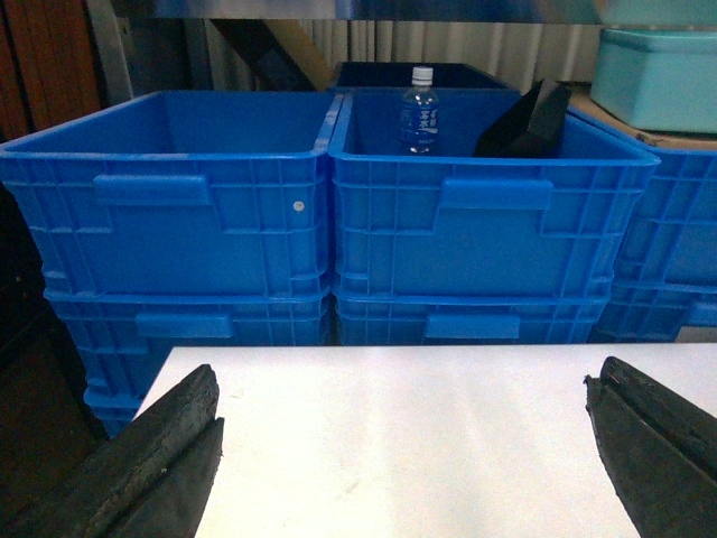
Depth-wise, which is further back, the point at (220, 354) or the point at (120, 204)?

the point at (220, 354)

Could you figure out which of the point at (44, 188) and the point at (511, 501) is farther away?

the point at (44, 188)

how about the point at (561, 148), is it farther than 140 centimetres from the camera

no

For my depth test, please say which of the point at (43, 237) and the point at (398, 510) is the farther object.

the point at (43, 237)

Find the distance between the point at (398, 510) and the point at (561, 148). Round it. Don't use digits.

fifty-one centimetres

